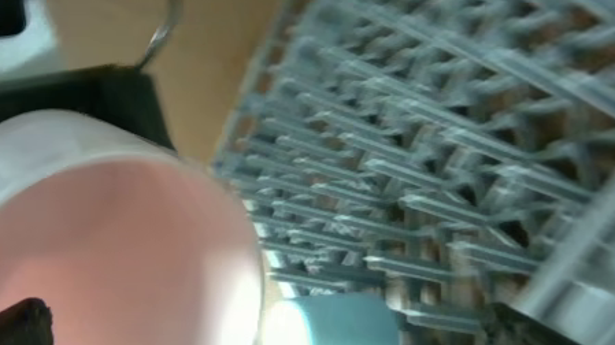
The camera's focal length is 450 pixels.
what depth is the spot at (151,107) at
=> It's 16.5 centimeters away.
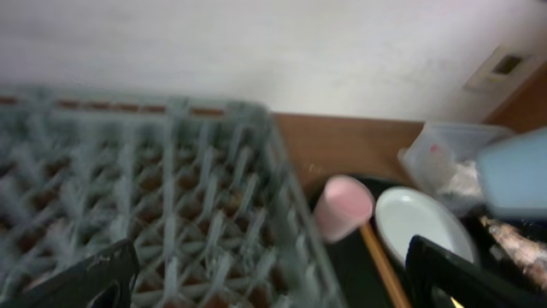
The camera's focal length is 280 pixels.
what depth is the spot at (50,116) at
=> It's 39.8 centimeters away.
